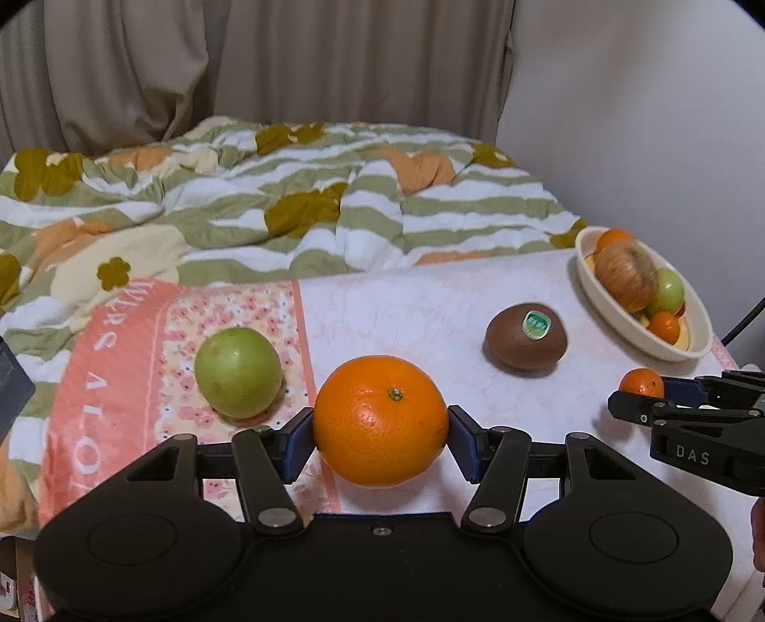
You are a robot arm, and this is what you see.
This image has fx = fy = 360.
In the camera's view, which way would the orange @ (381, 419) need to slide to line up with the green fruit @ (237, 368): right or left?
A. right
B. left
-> B
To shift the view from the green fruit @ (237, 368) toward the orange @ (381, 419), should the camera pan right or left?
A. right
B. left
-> A
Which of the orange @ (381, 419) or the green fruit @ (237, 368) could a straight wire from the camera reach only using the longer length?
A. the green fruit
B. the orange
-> A
